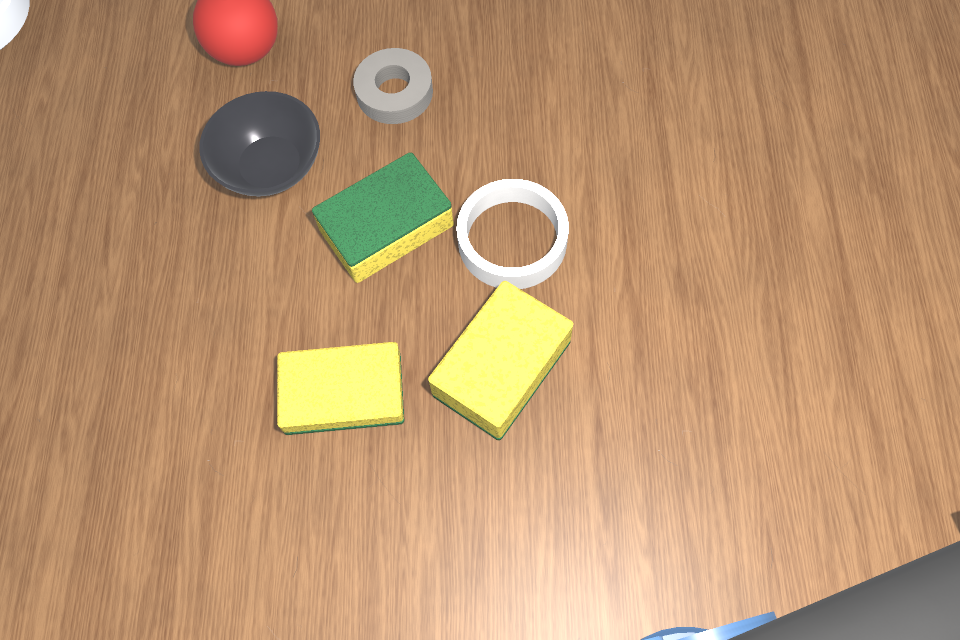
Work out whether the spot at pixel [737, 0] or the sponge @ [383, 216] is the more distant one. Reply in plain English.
Probably the spot at pixel [737, 0].
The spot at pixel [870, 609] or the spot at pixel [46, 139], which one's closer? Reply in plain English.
the spot at pixel [870, 609]
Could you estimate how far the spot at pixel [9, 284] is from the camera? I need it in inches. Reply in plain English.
29.8 inches, roughly.
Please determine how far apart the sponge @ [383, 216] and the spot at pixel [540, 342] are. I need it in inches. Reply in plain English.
About 6.7 inches.
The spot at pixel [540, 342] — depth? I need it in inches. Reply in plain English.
Looks like 26.7 inches.
